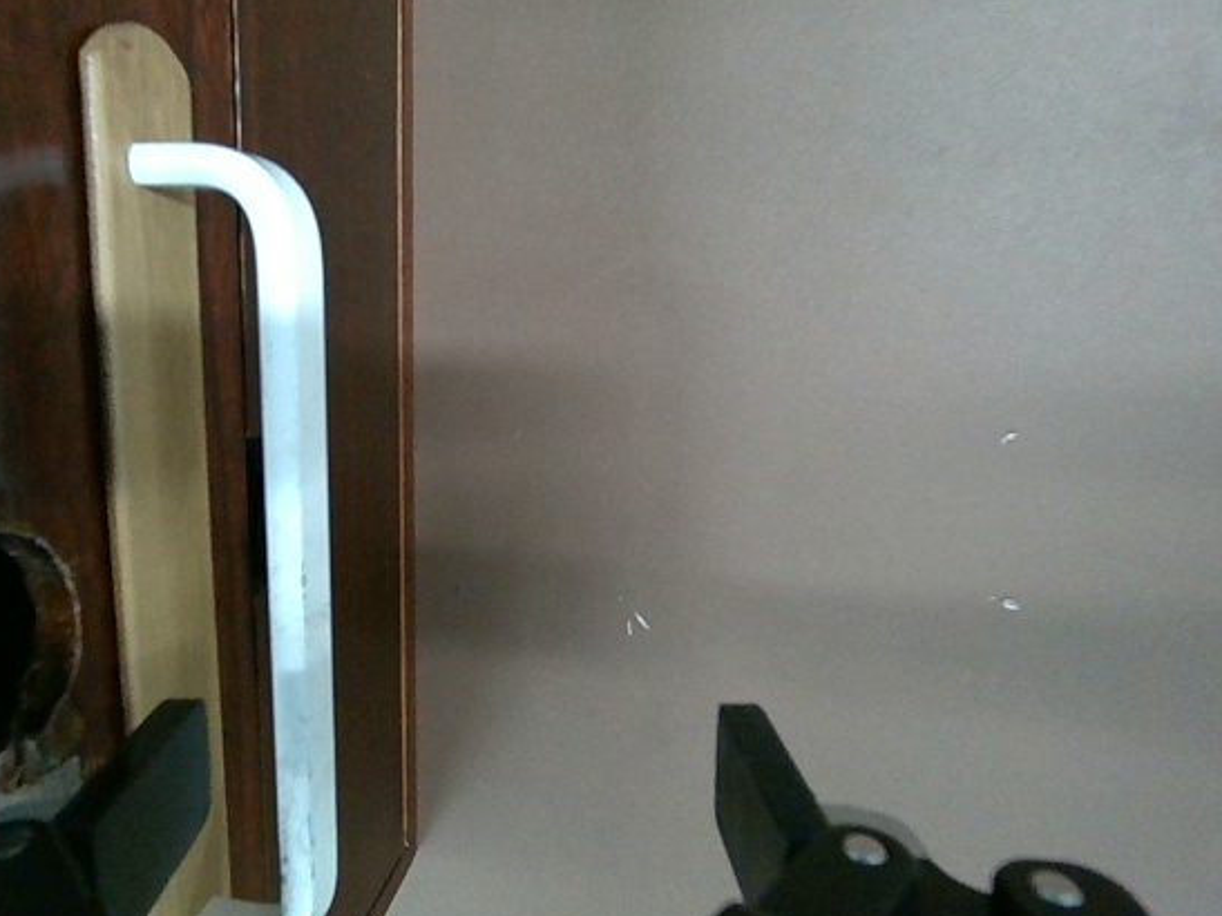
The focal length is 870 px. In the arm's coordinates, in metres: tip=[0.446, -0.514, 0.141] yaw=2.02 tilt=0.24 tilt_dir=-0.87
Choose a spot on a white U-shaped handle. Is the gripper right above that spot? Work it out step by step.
White U-shaped handle: pixel (264, 188)
Going straight down, the gripper lands at: (583, 536)
Error right in the image ≈ -0.031 m
Error up in the image ≈ 0.105 m
Image right, in the arm's axes = (cos(yaw), sin(yaw)) = (cos(2.02), sin(2.02)) = (-0.434, 0.901)
Image up, in the arm's axes = (-sin(yaw), cos(yaw)) = (-0.901, -0.434)
Move = error right × image right + error up × image up = -0.031 × (-0.434, 0.901) + 0.105 × (-0.901, -0.434) = (-0.081, -0.074) m
Goal = tip + move = (0.446, -0.514) + (-0.081, -0.074) = (0.365, -0.588) m
Distance to move = √((-0.081)² + (-0.074)²) = 0.110 m
Lined up (within 0.02 m)? 0.110 ≥ 0.02, so no
